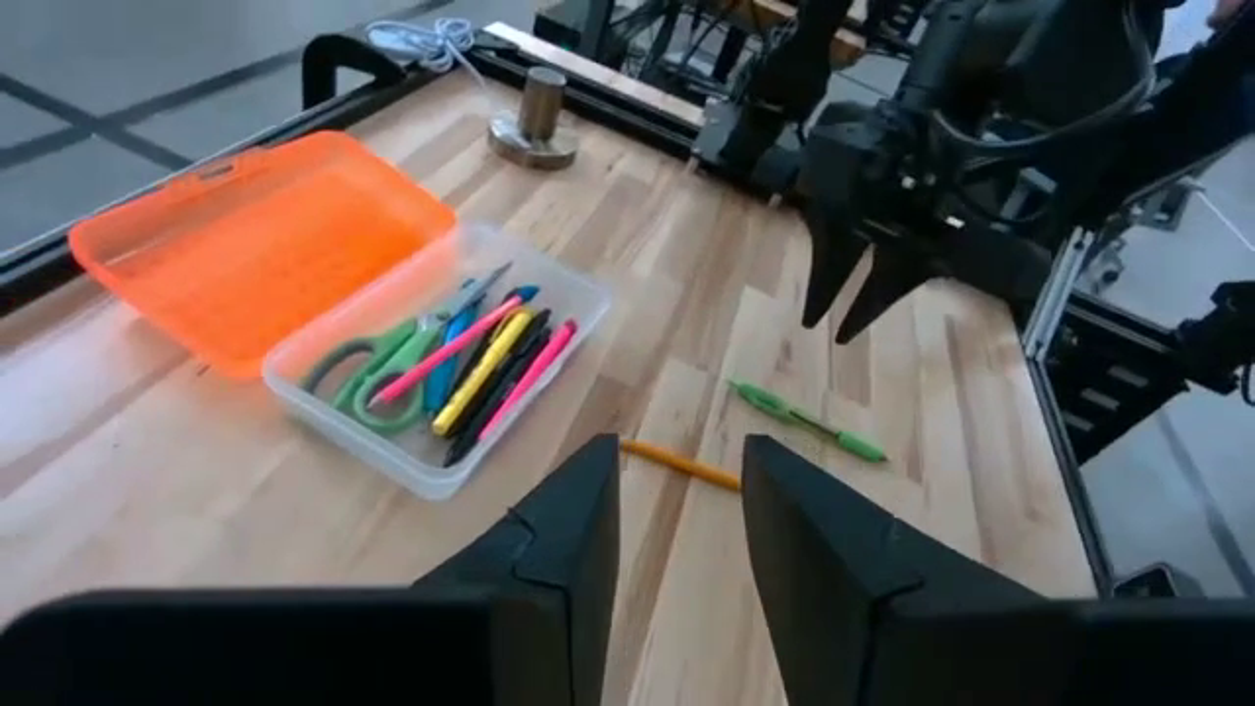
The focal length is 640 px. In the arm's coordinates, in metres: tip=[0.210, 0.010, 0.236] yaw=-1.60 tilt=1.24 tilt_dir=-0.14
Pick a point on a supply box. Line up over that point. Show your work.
Supply box: at (442, 373)
Going straight down, the gripper lands: below the image
Offset right in the image: about -0.072 m
Offset up in the image: about 0.232 m
Image right, in the arm's axes = (cos(yaw), sin(yaw)) = (cos(-1.60), sin(-1.60)) = (-0.029, -1.000)
Image up, in the arm's axes = (-sin(yaw), cos(yaw)) = (1.000, -0.029)
Move = offset right * image right + offset up * image up = -0.072 * (-0.029, -1.000) + 0.232 * (1.000, -0.029) = (0.234, 0.065) m
Target = tip + move = (0.210, 0.010) + (0.234, 0.065) = (0.444, 0.075) m
Length of the move = sqrt(0.234^2 + 0.065^2) = 0.243 m
Lined up before moving (within 0.02 m)? 0.243 >= 0.02, so no
